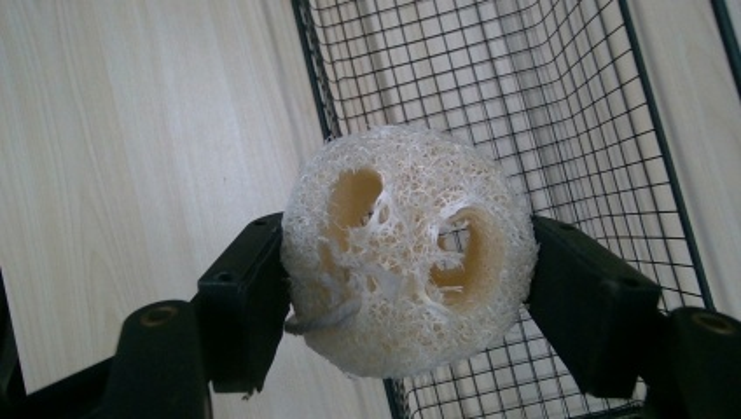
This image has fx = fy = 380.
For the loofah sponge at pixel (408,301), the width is 2.1 inches.
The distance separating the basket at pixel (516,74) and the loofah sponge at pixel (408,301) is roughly 8.7 inches.
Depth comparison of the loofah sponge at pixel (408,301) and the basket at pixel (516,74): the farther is the basket.
